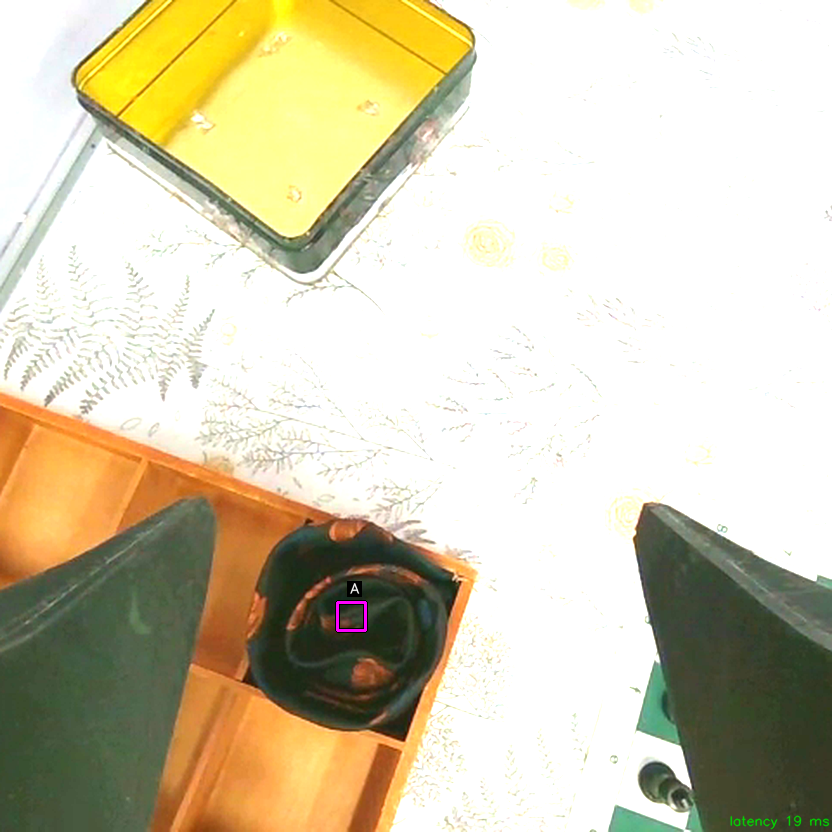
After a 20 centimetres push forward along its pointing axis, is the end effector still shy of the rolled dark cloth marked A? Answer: no
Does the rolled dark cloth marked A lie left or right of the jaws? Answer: left
